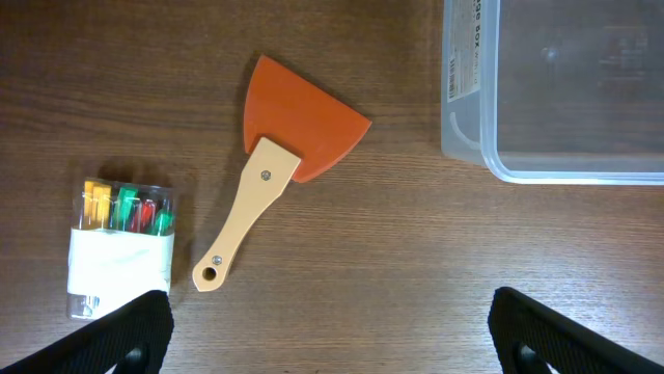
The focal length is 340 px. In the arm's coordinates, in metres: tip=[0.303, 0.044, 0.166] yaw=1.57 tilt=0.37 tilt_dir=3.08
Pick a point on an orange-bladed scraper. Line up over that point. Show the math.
Orange-bladed scraper: pixel (305, 130)
Spot straight below the gripper: (326, 209)
Offset right in the image ≈ -0.016 m
Offset up in the image ≈ 0.063 m
Image right, in the arm's axes = (cos(yaw), sin(yaw)) = (cos(1.57), sin(1.57)) = (0.001, 1.000)
Image up, in the arm's axes = (-sin(yaw), cos(yaw)) = (-1.000, 0.001)
Move = offset right × image right + offset up × image up = -0.016 × (0.001, 1.000) + 0.063 × (-1.000, 0.001) = (-0.063, -0.016) m
Target = tip + move = (0.303, 0.044) + (-0.063, -0.016) = (0.240, 0.028) m
Distance to move = √((-0.063)² + (-0.016)²) = 0.065 m
Lined up before moving (within 0.02 m)? 0.065 ≥ 0.02, so no
